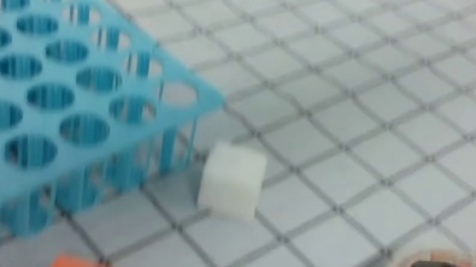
At what distance from the camera does the white cube located at <231, 179> appear? ~16.7 inches
What's the white cube located at <231, 179>'s width? ~1.4 inches
